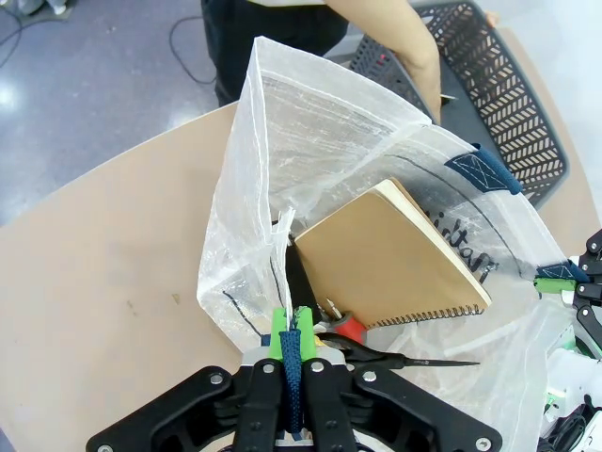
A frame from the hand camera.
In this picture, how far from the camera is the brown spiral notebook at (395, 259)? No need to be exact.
Estimated at 9 inches.

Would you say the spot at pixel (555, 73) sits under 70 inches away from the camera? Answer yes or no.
Yes.

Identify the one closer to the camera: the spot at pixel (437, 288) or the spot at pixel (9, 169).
The spot at pixel (437, 288) is closer to the camera.

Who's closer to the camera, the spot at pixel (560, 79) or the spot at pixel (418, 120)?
The spot at pixel (418, 120).

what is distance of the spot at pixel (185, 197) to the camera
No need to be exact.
15 inches, roughly.

